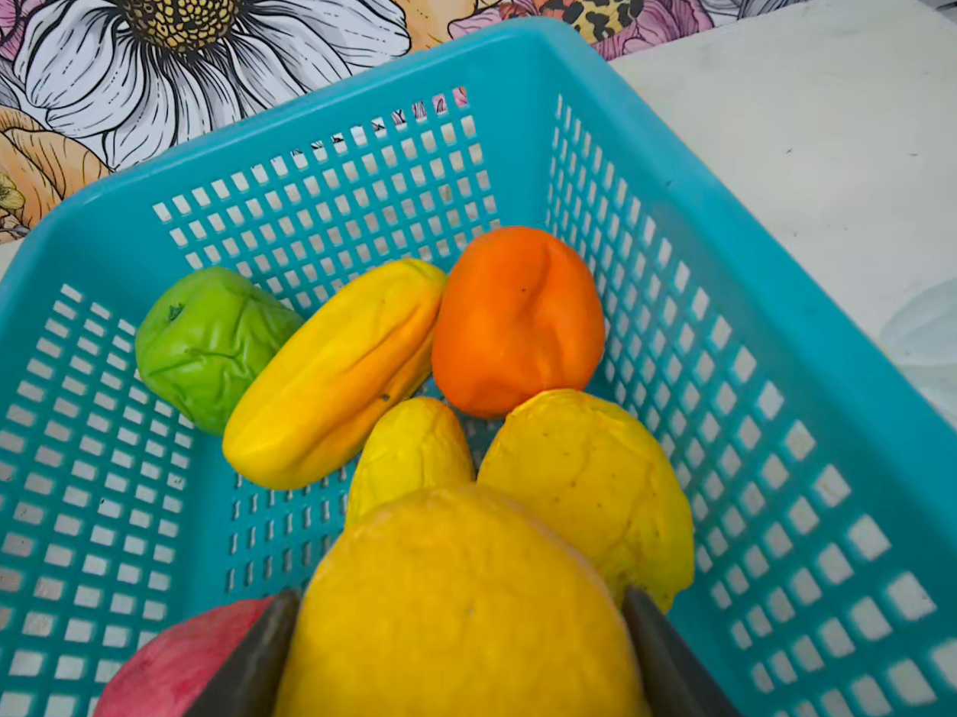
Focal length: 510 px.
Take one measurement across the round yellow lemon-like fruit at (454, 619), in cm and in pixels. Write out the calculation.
Actual span ≈ 5.0 cm
Opposite edges: (299, 619), (624, 619)
Span in the image = 624 - 299 = 325 px
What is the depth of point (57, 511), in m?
0.187
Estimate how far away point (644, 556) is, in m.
0.137
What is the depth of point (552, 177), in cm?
24.4
